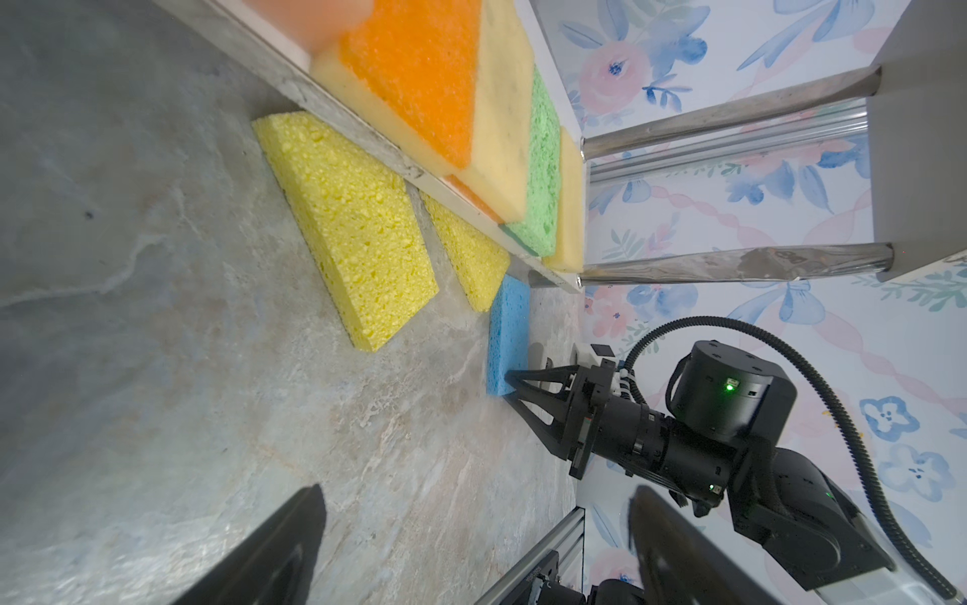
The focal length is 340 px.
**Question:** Sideways move to line up with the blue sponge at (511, 303), please.
a. right: 4 cm b. left: 4 cm
**Answer:** a

**Question:** Sideways move to line up with the mustard-yellow rectangular foam sponge at (347, 198), please.
a. right: 7 cm b. left: 7 cm
**Answer:** b

**Question:** Still short of the mustard-yellow rectangular foam sponge at (347, 198) after the jaws advance 30 cm straight ahead?
a. Yes b. No
**Answer:** b

**Question:** tell me up or down in the wrist image to point at the mustard-yellow rectangular foam sponge at (347, 198)
a. up b. down
**Answer:** a

**Question:** What is the depth gap between the gripper fingertips and the blue sponge at (511, 303), along the approach direction only?
a. 14 cm b. 27 cm
**Answer:** b

